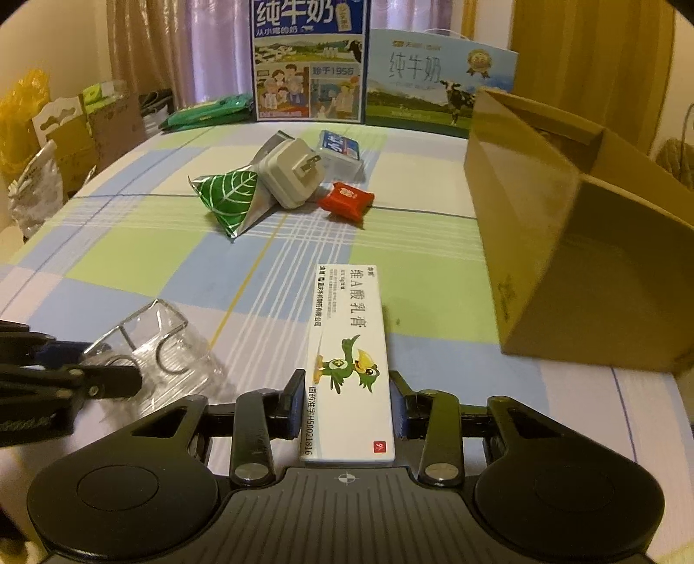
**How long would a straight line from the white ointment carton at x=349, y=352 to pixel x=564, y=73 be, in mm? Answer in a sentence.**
The distance is about 816 mm.

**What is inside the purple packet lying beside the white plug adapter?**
The small packet beside the plug adapter is red rather than purple, and its contents are not visible.

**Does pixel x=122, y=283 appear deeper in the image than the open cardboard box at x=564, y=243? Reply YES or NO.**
YES

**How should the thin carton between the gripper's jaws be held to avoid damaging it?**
Grip its sides gently, without crushing it.

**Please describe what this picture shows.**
A black gripper holds a slim carton with Chinese text above a table with a checked cloth, on which there are several small packages, a plug adapter, a clear plastic item and larger boxes.

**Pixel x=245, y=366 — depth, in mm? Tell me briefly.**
Approximately 191 mm.

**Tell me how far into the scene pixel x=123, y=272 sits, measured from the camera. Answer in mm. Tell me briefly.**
About 253 mm.

